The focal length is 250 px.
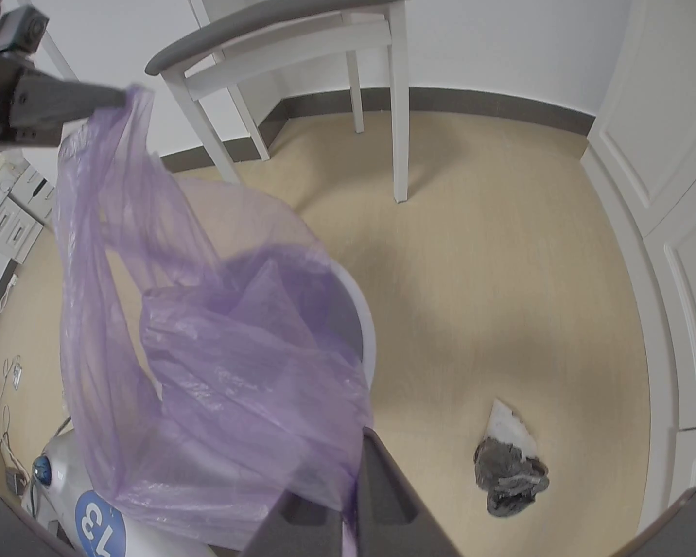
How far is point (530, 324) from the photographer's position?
0.40 metres

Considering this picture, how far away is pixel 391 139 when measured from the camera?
0.75 metres

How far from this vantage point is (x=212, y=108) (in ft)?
2.10

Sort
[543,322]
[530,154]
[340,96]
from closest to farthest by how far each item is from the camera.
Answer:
[543,322], [530,154], [340,96]

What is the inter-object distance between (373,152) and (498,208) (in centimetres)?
39.4

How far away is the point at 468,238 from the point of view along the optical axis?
516mm

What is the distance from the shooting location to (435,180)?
24.38 inches

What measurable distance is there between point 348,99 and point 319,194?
0.47 meters

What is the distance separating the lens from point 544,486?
205mm

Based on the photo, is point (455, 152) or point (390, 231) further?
point (455, 152)

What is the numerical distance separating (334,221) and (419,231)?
20.1cm

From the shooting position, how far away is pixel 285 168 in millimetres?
745

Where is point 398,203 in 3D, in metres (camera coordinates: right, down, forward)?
(0.123, -0.181, 0.595)

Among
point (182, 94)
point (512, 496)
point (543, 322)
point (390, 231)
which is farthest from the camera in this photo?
point (390, 231)

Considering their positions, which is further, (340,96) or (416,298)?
(340,96)

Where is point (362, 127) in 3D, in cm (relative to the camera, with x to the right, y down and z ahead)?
(5.0, -50.1, 77.1)

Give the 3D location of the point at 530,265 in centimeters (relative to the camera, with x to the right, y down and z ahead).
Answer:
(38.6, -3.3, 46.2)

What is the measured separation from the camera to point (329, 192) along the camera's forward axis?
2.146 feet

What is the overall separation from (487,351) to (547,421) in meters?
0.17

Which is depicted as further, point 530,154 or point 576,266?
point 530,154

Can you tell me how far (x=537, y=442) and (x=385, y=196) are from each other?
607 mm

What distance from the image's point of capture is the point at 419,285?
48.1 centimetres

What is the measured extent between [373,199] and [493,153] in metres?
0.41
